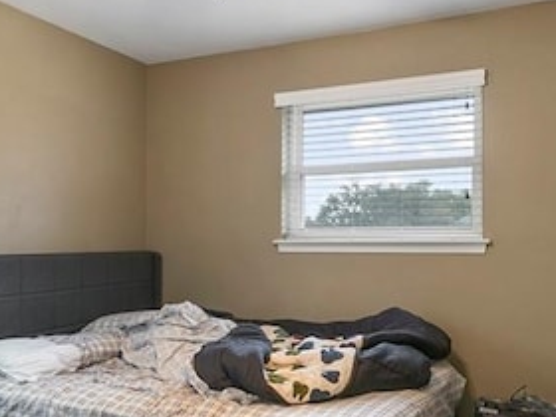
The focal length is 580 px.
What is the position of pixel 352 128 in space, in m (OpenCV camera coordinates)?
(0.47, -0.50, 3.72)

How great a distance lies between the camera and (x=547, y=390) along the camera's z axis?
3.08 m

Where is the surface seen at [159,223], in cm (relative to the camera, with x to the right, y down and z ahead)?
(-87, 12, 427)

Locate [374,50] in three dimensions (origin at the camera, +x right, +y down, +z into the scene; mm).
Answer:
(590, -961, 3617)

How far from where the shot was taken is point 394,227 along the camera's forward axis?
3554 mm

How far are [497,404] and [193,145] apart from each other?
2571mm

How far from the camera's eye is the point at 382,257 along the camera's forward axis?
3503mm

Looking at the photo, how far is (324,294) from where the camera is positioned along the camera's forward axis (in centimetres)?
367

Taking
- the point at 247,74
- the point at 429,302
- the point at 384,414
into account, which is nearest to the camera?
the point at 384,414

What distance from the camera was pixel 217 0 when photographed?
325cm

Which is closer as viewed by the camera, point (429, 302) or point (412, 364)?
point (412, 364)

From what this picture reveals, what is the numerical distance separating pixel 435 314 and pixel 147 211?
7.22ft

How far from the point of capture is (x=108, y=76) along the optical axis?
13.1 feet

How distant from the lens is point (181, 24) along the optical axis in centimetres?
359

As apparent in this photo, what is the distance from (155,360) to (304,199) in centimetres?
151

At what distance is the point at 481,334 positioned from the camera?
323 cm

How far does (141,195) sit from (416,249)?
2.04m

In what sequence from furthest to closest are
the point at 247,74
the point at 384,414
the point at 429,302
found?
the point at 247,74, the point at 429,302, the point at 384,414

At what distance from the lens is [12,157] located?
3.25 metres

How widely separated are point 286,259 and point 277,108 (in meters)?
1.00

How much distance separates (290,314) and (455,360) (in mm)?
1068

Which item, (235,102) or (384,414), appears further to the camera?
(235,102)

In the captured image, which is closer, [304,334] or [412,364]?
[412,364]
